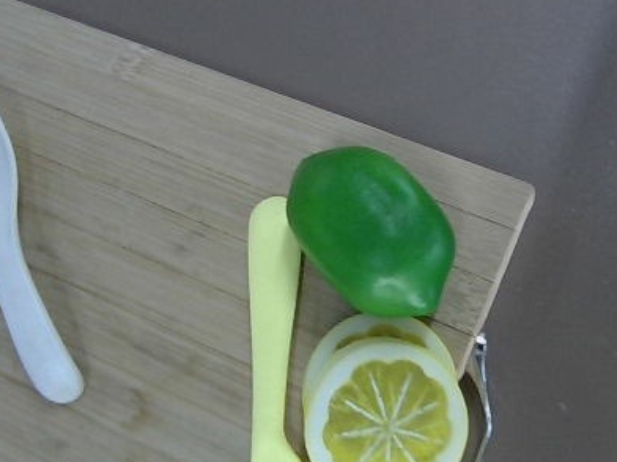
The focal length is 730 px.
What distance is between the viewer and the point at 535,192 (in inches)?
11.64

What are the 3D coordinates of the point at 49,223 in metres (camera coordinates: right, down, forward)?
(-0.111, -0.003, 0.330)

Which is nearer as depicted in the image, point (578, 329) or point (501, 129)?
point (578, 329)

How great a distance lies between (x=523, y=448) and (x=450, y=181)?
10.9cm

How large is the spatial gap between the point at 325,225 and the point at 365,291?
27 mm

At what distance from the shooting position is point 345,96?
1.076ft

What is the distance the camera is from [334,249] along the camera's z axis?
252mm

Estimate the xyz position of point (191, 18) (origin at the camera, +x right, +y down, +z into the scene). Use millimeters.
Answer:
(-54, -100, 357)

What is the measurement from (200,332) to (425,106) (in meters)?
0.136

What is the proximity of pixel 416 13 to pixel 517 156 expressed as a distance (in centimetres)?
8.2

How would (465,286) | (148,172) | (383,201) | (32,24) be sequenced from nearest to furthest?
1. (383,201)
2. (465,286)
3. (148,172)
4. (32,24)

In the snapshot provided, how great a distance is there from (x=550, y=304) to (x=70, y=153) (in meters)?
0.218

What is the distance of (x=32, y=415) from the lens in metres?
0.308

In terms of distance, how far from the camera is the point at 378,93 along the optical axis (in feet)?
1.066

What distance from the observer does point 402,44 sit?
1.078 ft

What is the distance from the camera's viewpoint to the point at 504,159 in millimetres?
303

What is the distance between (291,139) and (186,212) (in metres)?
0.054

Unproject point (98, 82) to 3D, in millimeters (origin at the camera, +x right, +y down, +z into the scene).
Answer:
(-94, -66, 343)

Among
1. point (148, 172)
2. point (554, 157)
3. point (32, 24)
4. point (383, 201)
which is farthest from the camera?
point (32, 24)

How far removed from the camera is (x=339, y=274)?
0.829 feet

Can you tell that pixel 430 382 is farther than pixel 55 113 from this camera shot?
No

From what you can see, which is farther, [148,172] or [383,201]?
[148,172]

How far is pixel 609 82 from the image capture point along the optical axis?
0.302 m
